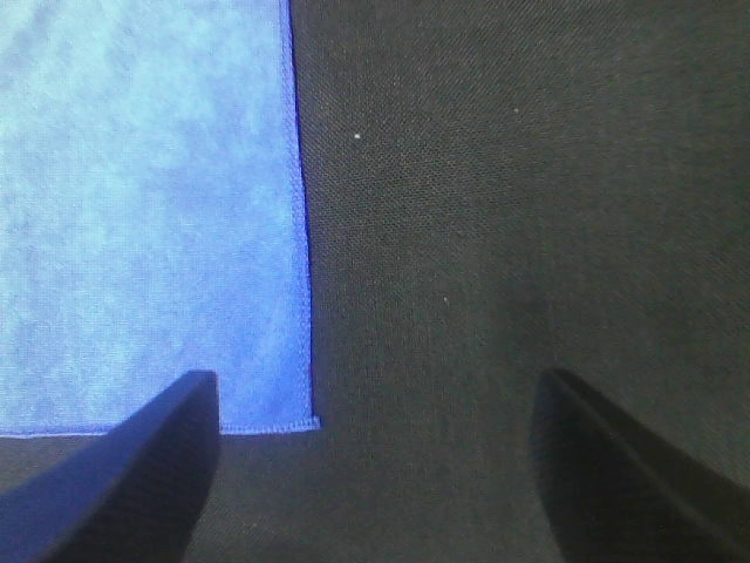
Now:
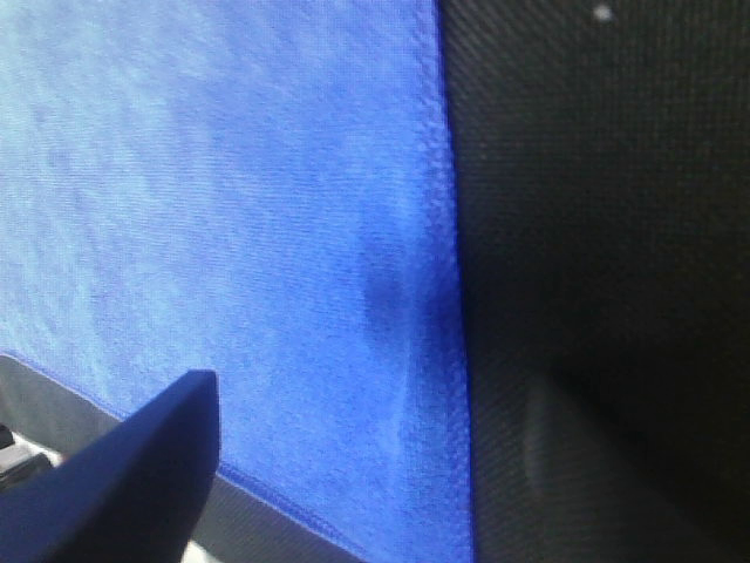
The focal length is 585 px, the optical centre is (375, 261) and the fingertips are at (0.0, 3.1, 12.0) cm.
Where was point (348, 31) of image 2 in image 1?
[257, 142]
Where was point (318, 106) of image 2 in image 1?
[238, 175]
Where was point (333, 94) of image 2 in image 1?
[247, 169]
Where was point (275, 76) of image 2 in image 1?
[215, 163]
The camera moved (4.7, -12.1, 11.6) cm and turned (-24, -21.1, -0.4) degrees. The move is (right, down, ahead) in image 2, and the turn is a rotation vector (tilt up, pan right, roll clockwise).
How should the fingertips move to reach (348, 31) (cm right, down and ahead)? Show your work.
In image 1: (257, 142)
Lens distortion: small
With the camera's turn undone = (257, 142) rotated by (24, 21.1, 0.4) degrees = (479, -157)
Shift in y = -157 − 31 = -188 px
Pixels from centre = -157 − 261 = -418 px
Depth = (focal length × move down − pixels from centre × move ahead) ÷ shift = (585 × (-12.1) − (-418) × 11.6) ÷ (-188) = (-7078.5 − (-4848.8)) ÷ (-188) = -2229.7 ÷ (-188) = 11.9 cm
Right of the camera = (x − centre x) × depth ÷ focal length = (348 − 375) × 11.9 ÷ 585 = -0.5 cm
Down from the camera = (y − centre y) × depth ÷ focal length = (31 − 261) × 11.9 ÷ 585 = -4.7 cm
From the fingertips = (right, down, depth) − fingertips = (-0.5, -4.7, 11.9) − (0.0, 3.1, 12.0) = (-0.5, -7.8, -0.1) cm
Between the fingers? no
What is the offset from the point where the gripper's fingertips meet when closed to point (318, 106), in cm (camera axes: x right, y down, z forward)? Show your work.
In image 1: (238, 175)
Lens distortion: small
With the camera's turn undone = (238, 175) rotated by (24, 21.1, 0.4) degrees = (457, -108)
Shift in y = -108 − 106 = -214 px
Pixels from centre = -108 − 261 = -369 px
Depth = (focal length × move down − pixels from centre × move ahead) ÷ shift = (585 × (-12.1) − (-369) × 11.6) ÷ (-214) = (-7078.5 − (-4280.4)) ÷ (-214) = -2798.1 ÷ (-214) = 13.1 cm
Right of the camera = (x − centre x) × depth ÷ focal length = (318 − 375) × 13.1 ÷ 585 = -1.3 cm
Down from the camera = (y − centre y) × depth ÷ focal length = (106 − 261) × 13.1 ÷ 585 = -3.5 cm
From the fingertips = (right, down, depth) − fingertips = (-1.3, -3.5, 13.1) − (0.0, 3.1, 12.0) = (-1.3, -6.6, 1.1) cm
Between the fingers? no
